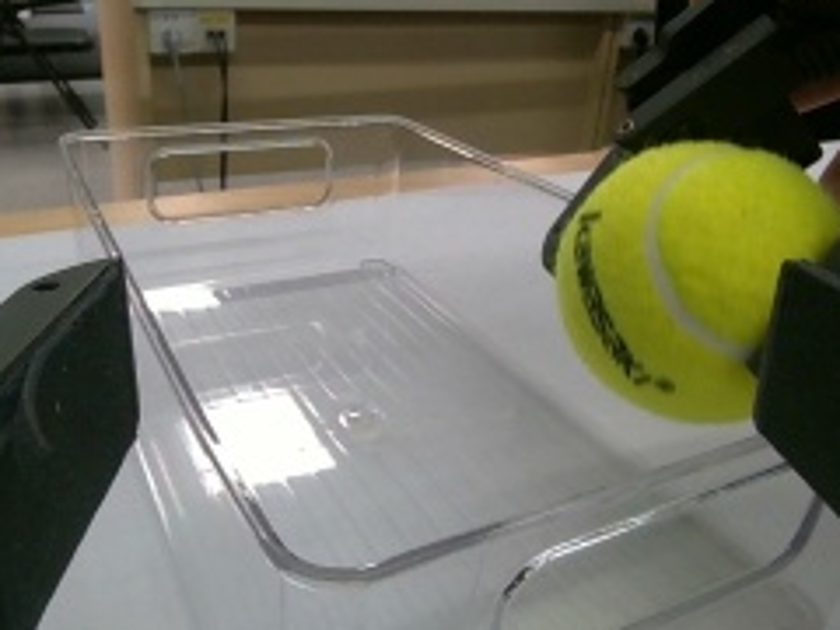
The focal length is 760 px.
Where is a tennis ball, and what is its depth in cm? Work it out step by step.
Position in the image: (705, 211)
Endpoints: (620, 395), (744, 147)
Apparent span = sqrt((744 - 620)^2 + (395 - 147)^2) = 277 px
True span: about 6.1 cm
Depth = focal length * true span / apparent span = 760 * 6.1 / 277 = 16.7 cm
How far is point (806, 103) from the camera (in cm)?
20.9
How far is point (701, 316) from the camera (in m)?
0.156
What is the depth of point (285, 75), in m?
1.678
